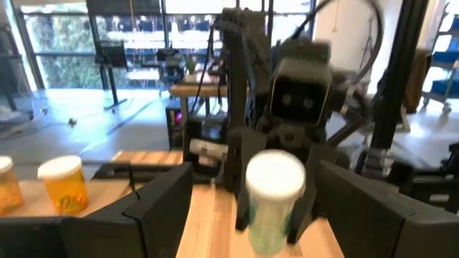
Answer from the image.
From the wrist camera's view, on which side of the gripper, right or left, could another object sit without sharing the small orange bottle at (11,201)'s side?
Right.
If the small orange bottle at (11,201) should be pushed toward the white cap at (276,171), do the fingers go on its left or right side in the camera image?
Left.
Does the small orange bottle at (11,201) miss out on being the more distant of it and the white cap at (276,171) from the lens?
No.
